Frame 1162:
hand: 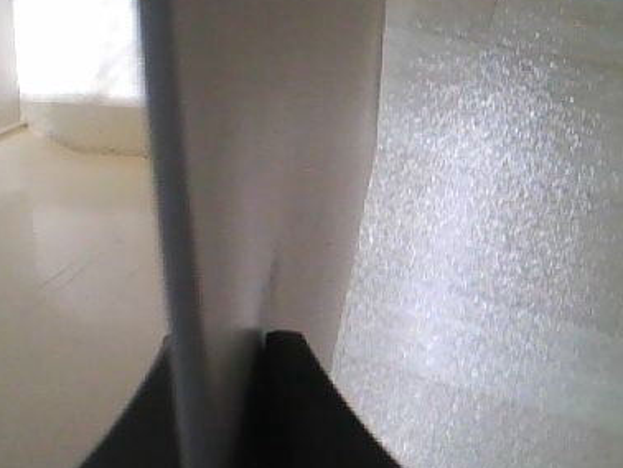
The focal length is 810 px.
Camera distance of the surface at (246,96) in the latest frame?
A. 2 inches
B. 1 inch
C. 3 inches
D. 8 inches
C
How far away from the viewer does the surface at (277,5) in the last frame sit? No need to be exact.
4 inches.
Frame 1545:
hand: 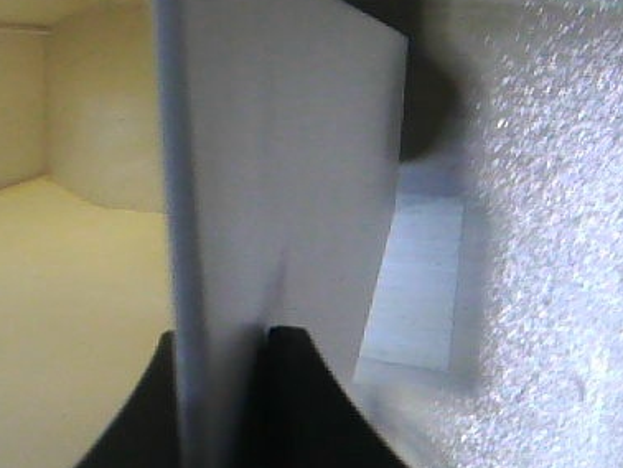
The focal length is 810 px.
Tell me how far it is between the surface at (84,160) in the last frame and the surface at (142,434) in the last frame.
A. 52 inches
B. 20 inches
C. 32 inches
B
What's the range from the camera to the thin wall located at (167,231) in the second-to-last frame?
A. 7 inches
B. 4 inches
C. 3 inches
C
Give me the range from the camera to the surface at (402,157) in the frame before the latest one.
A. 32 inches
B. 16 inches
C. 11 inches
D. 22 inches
A
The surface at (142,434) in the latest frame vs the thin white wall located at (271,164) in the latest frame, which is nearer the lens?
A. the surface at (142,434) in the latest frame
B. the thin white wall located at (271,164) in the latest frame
A
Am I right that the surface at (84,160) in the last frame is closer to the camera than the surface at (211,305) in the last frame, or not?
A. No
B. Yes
A
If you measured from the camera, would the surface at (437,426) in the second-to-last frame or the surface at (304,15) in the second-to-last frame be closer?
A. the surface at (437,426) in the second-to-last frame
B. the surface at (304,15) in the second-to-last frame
B
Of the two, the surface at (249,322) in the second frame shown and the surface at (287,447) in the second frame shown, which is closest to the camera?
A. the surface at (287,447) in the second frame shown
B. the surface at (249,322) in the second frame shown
A
